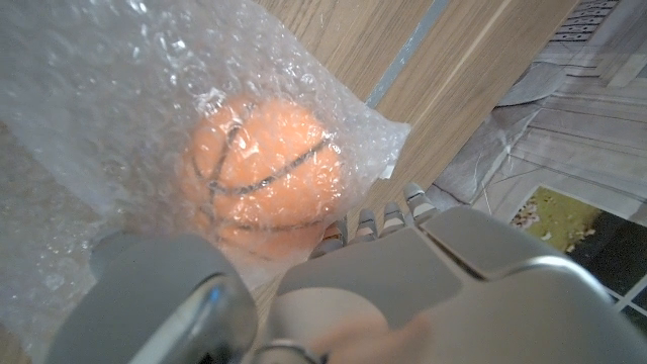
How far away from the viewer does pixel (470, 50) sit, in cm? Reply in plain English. Pixel (470, 50) lies at roughly 30 centimeters from the camera.
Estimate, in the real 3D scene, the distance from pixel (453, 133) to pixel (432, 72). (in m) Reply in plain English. The vector from pixel (453, 133) to pixel (432, 72) has a length of 0.15 meters.
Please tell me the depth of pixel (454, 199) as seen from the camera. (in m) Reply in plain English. The range from the camera to pixel (454, 199) is 0.41 meters.
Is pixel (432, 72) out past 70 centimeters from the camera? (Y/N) N
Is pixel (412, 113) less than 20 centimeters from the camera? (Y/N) N
